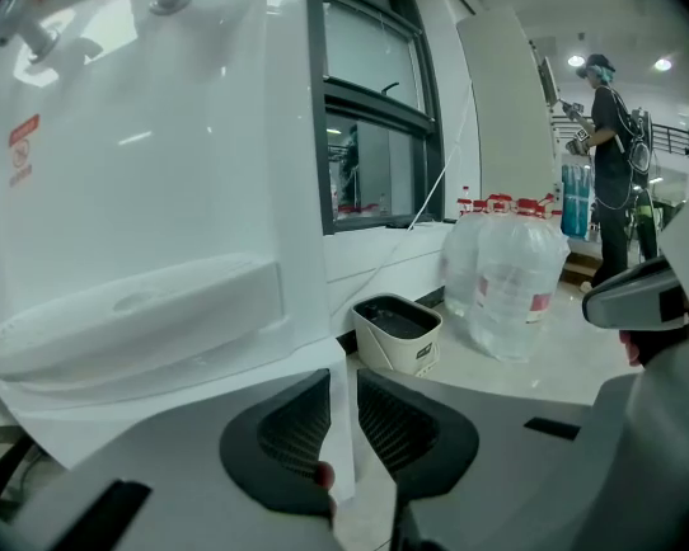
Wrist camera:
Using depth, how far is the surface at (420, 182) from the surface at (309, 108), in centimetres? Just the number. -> 138.7
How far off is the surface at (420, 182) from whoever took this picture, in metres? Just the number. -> 1.227
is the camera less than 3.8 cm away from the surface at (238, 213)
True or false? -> False.
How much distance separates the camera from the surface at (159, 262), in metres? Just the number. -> 0.079
